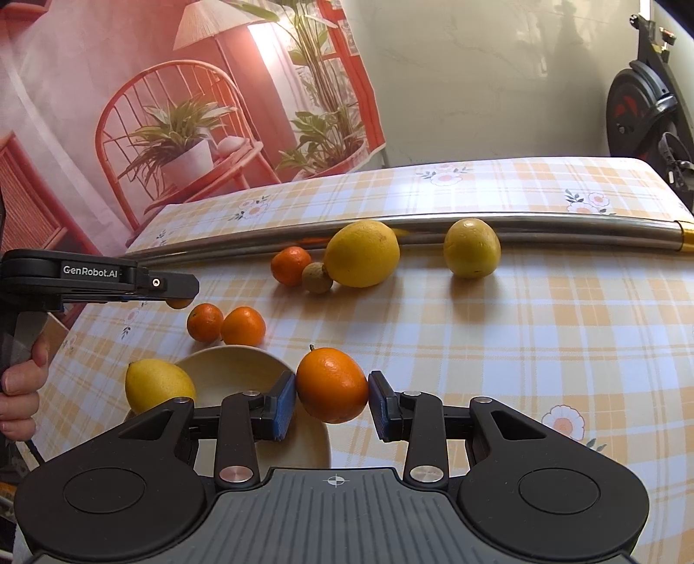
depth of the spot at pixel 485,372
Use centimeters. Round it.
Estimated at 20 centimeters.
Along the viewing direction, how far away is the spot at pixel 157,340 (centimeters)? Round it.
33 centimeters or so.
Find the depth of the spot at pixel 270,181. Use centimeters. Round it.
91 centimeters, roughly.
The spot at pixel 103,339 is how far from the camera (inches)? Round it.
Looks like 15 inches.
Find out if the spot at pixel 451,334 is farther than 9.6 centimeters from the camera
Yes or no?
yes
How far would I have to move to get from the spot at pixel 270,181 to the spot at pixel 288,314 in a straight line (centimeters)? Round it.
Somewhere around 74 centimeters.
